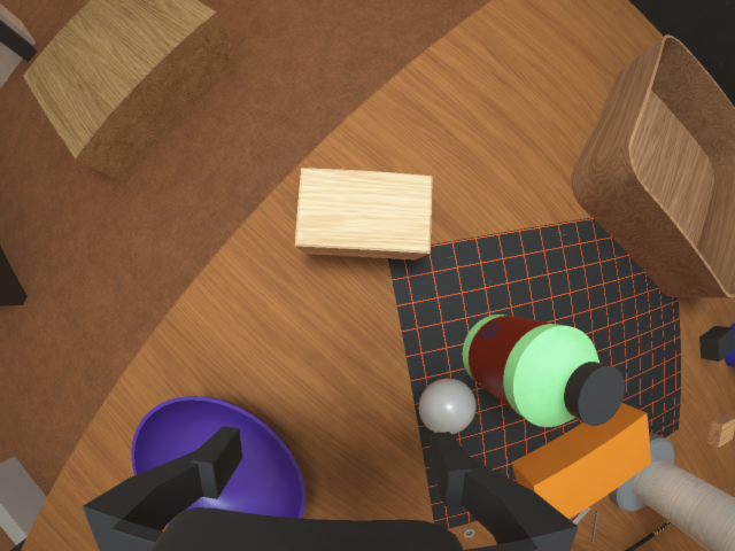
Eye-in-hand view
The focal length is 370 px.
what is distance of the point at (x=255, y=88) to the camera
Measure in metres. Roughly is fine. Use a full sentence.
Seen from the camera, the point at (x=255, y=88) lies at a depth of 1.08 metres.
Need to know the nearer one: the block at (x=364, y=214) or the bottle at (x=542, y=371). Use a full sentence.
Between the block at (x=364, y=214) and the bottle at (x=542, y=371), the one that comes first in depth is the bottle.
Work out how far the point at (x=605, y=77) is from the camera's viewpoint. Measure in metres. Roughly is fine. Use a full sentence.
The distance from the camera to the point at (x=605, y=77) is 0.29 metres.
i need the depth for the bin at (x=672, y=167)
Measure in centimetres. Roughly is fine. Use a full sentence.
The distance from the camera to the bin at (x=672, y=167) is 29 centimetres.
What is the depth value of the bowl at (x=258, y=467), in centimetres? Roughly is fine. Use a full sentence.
In camera coordinates, the bowl at (x=258, y=467) has a depth of 26 centimetres.
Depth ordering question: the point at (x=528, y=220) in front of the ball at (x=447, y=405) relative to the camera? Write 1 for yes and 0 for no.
0
